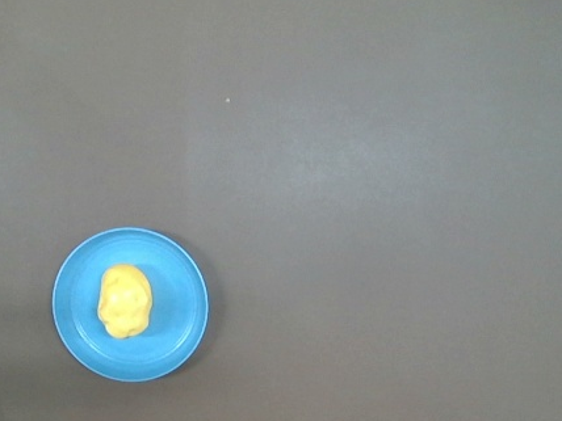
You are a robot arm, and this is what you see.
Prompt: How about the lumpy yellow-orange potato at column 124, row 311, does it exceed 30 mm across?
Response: Yep

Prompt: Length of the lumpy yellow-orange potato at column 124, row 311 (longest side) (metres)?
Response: 0.093 m

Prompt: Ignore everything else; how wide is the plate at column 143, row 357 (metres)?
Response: 0.198 m

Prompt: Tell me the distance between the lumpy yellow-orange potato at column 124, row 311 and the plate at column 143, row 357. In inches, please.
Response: 3.2 in

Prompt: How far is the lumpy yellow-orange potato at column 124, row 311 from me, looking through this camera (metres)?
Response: 0.618 m

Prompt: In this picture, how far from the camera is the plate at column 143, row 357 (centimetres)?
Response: 66.8 cm

